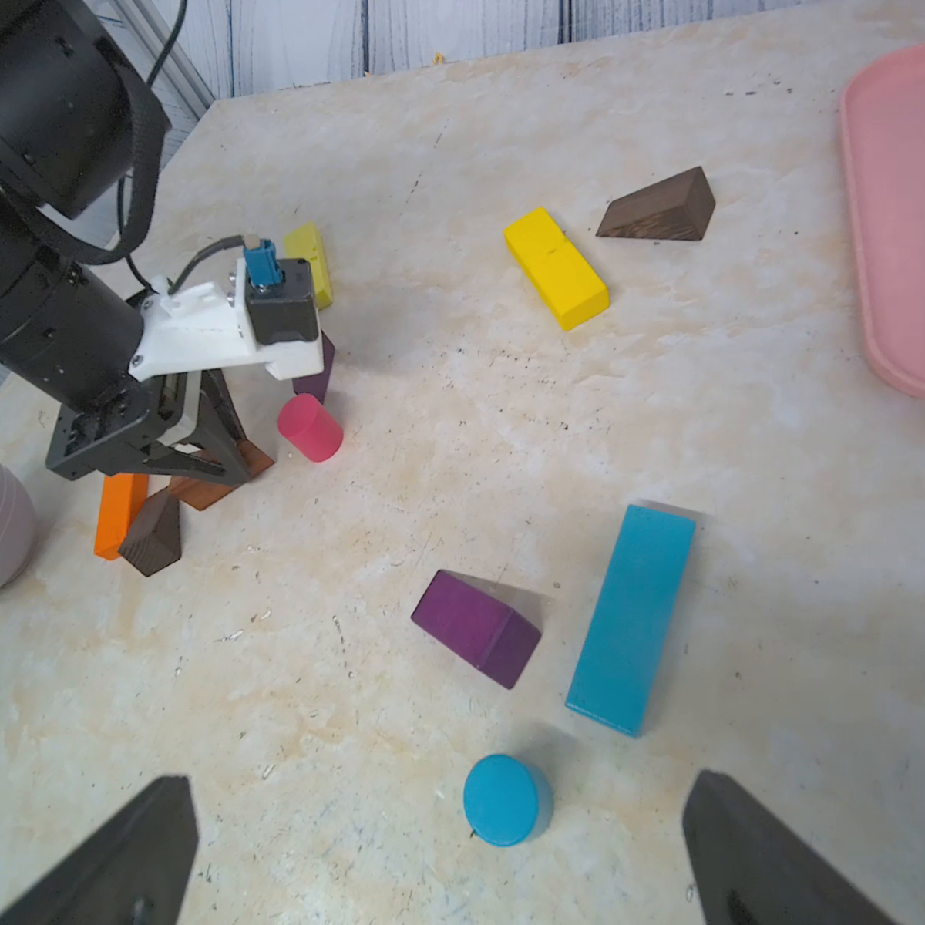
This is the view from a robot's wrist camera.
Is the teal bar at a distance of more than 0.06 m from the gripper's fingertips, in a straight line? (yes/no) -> yes
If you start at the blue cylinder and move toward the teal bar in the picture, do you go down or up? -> up
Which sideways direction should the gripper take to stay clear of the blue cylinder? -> left
